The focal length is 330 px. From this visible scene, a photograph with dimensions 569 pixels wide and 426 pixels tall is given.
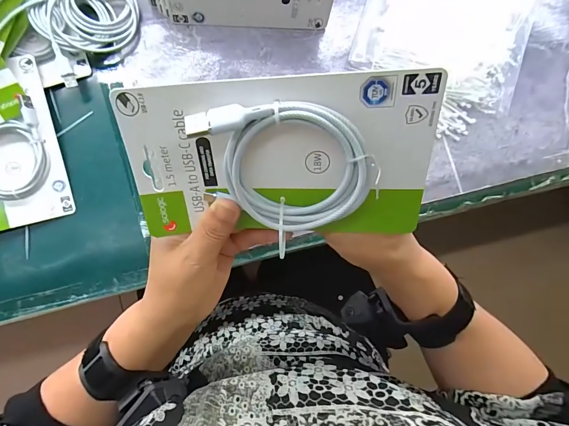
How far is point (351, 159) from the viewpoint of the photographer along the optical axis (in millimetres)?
184

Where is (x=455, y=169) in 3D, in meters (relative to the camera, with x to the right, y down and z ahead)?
(0.196, -0.051, 0.403)

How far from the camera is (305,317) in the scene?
431mm

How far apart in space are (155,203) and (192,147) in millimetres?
49

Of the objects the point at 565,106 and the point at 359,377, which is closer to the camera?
the point at 359,377

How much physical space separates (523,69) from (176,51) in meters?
0.411

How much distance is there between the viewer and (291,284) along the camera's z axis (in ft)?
1.993

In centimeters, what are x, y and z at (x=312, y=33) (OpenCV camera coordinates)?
(3.2, -21.5, 40.2)

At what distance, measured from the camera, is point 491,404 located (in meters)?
0.285

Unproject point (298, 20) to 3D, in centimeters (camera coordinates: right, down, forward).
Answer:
(1.5, -22.3, 38.8)

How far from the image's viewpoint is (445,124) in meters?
0.403

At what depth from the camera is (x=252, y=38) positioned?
39.5 cm

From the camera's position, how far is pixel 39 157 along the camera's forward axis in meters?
0.339

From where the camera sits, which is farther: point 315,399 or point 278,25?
point 278,25

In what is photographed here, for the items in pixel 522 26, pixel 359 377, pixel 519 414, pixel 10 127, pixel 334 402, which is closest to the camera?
pixel 334 402

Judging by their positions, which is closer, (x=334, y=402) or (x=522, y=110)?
(x=334, y=402)

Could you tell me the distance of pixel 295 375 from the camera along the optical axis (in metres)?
0.255

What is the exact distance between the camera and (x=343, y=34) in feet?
1.329

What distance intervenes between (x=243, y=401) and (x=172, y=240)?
0.125 metres

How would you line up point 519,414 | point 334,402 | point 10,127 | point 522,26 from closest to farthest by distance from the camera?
point 334,402, point 519,414, point 10,127, point 522,26

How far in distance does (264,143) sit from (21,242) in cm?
31.9

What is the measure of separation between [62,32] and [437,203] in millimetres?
460
